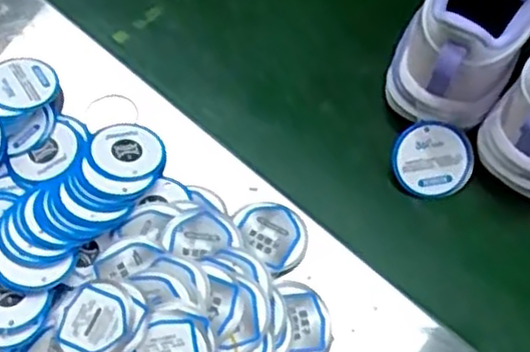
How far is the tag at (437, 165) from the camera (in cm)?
47.8
